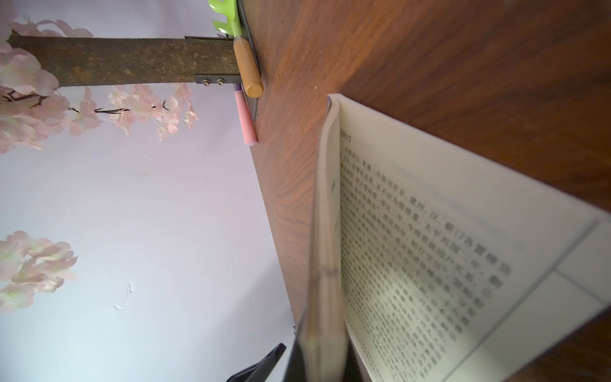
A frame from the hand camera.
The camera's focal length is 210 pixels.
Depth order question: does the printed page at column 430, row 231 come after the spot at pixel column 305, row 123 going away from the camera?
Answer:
no
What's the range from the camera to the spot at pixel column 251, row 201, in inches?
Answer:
~23.1 in
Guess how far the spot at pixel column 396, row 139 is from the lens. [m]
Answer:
~0.096 m
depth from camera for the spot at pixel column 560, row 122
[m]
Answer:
~0.051 m
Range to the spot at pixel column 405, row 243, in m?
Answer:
~0.110 m
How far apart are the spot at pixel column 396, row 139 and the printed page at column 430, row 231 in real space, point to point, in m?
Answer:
~0.041 m
